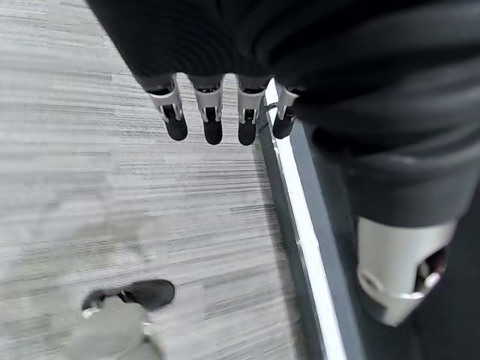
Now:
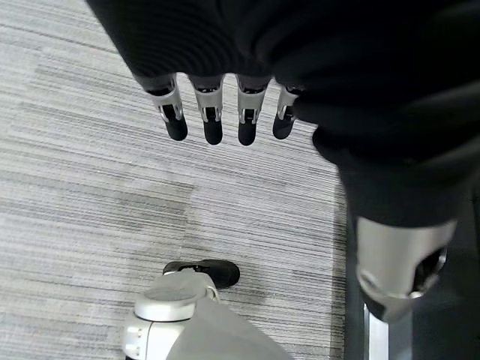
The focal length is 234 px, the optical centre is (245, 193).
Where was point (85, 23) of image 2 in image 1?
out of view
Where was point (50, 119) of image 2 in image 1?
out of view
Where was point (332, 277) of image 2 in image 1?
[265, 206]
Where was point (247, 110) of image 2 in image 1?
on the gripper
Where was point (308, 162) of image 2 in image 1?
hidden
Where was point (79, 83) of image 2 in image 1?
out of view
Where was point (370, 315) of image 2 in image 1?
[297, 217]
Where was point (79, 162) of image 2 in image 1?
out of view
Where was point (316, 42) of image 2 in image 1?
on the gripper
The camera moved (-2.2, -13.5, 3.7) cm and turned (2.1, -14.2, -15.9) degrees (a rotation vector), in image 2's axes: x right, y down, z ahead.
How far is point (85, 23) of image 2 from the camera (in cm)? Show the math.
Match in image 1: out of view, so can't triangulate
Estimated depth ~ 68.1 cm
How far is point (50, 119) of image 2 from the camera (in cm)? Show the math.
Match in image 1: out of view, so can't triangulate
Estimated depth ~ 60.4 cm
